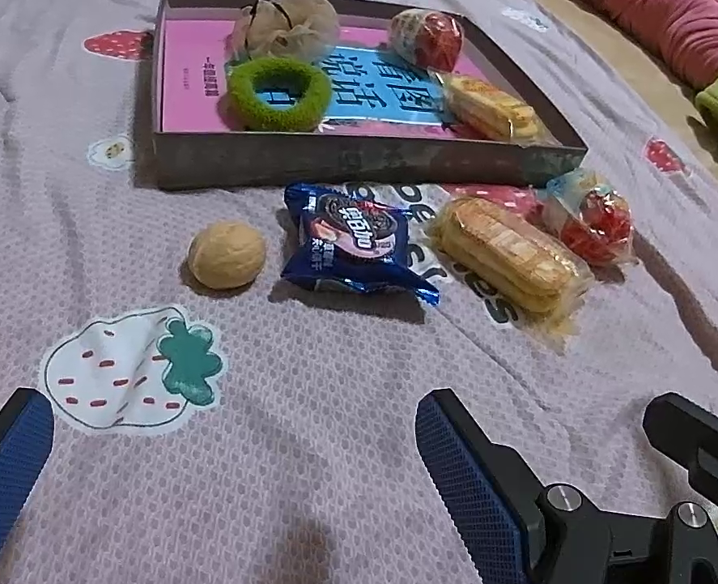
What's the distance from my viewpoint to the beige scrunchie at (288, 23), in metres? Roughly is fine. 0.34 metres
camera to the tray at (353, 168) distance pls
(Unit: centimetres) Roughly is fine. 29 centimetres
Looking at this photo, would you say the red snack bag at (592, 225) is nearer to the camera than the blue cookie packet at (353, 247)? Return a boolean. false
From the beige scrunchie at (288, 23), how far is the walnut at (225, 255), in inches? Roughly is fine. 9 inches
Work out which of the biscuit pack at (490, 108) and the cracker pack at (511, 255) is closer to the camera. the cracker pack
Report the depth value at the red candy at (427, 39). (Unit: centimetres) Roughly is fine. 38 centimetres
